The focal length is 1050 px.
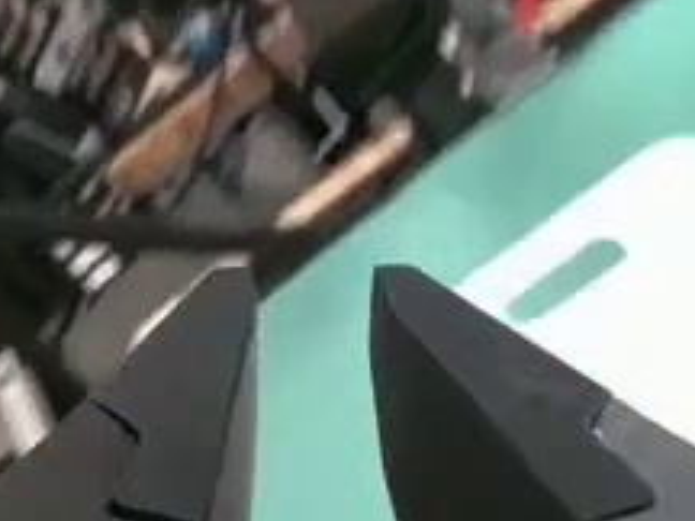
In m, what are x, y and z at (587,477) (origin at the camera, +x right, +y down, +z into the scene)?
(0.015, 0.013, 0.069)

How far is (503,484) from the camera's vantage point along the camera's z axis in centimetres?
7.7

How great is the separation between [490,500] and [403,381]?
1.9cm

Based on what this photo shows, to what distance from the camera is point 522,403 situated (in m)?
0.079

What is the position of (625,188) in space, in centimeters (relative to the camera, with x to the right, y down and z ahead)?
(10.5, -2.9, 41.2)

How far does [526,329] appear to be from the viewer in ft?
1.422

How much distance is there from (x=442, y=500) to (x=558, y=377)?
0.049ft

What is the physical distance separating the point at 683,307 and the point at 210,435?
0.338 m

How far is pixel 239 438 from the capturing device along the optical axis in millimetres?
77

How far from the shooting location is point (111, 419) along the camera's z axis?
7.2 centimetres

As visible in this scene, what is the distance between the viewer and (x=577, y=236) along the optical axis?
0.416 m

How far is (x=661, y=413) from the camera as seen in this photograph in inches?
14.10

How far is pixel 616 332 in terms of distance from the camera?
0.399 metres

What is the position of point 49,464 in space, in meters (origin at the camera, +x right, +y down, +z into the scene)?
(-0.019, 0.013, 0.066)

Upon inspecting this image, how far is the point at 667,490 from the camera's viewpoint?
68 millimetres

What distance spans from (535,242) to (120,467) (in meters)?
0.361
